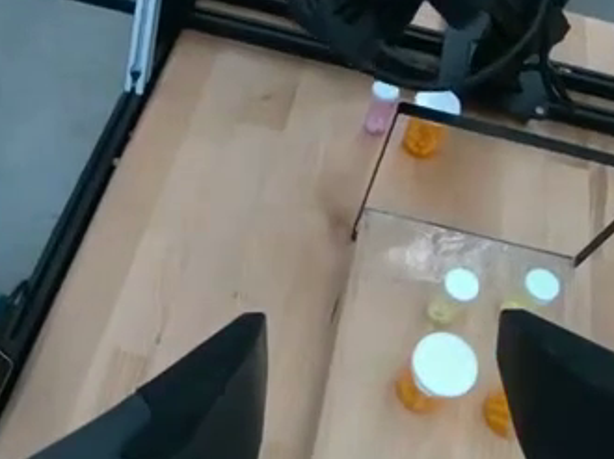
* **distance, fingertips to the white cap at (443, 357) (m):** 0.316
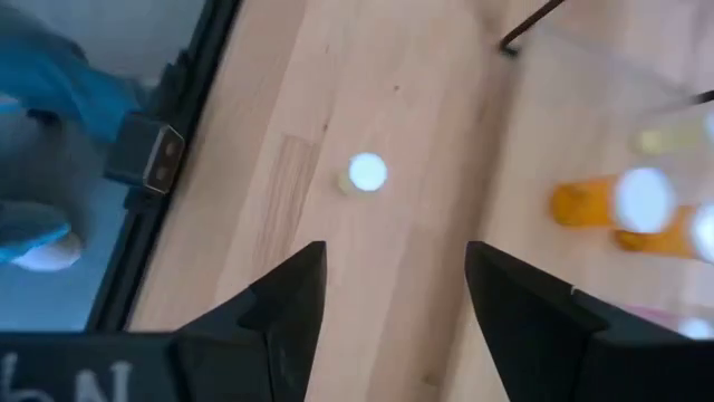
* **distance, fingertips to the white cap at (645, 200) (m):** 0.234
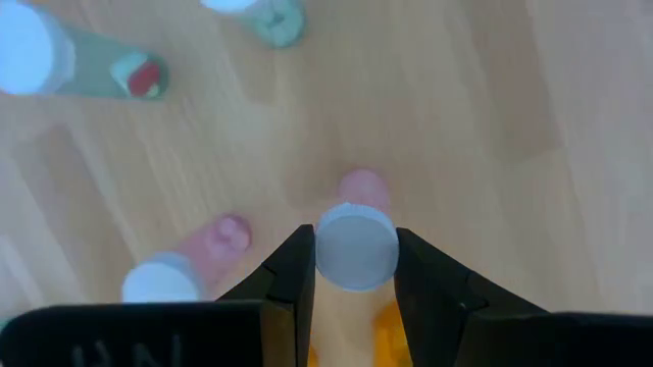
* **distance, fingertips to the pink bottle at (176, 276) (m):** 0.061
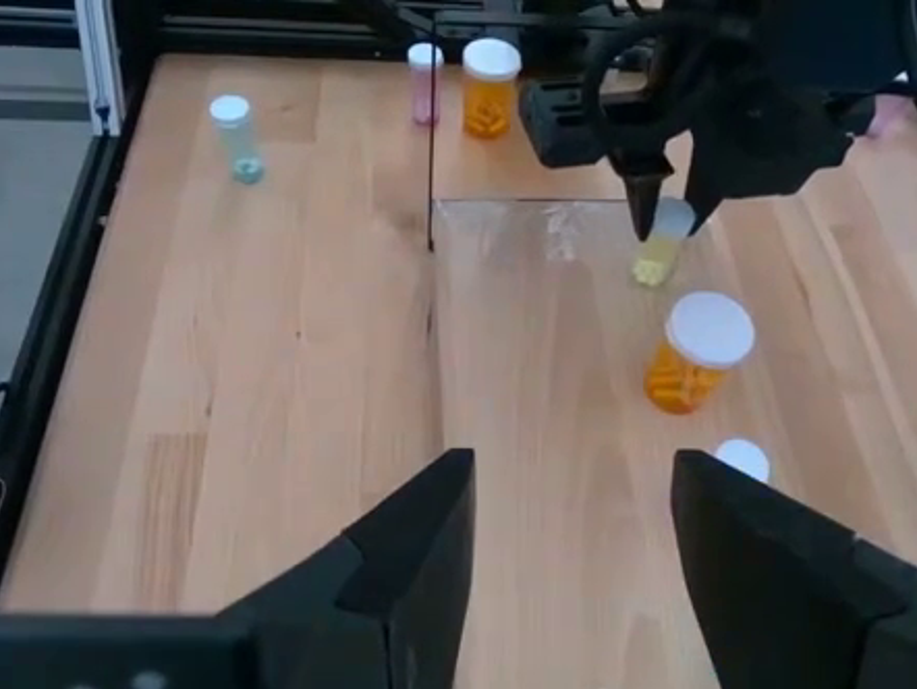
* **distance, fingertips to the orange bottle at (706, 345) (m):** 0.259
